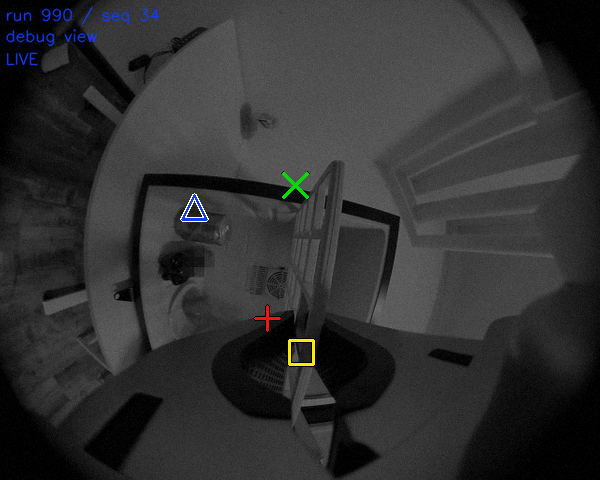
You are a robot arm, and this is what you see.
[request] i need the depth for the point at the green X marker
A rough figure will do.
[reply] 691 millimetres
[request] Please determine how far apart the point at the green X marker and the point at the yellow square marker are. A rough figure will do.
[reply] 708 millimetres
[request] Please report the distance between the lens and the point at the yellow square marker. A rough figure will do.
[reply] 84 millimetres
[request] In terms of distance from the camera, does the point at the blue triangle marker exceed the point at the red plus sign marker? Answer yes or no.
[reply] yes
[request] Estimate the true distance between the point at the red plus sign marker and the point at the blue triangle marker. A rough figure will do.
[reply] 274 millimetres
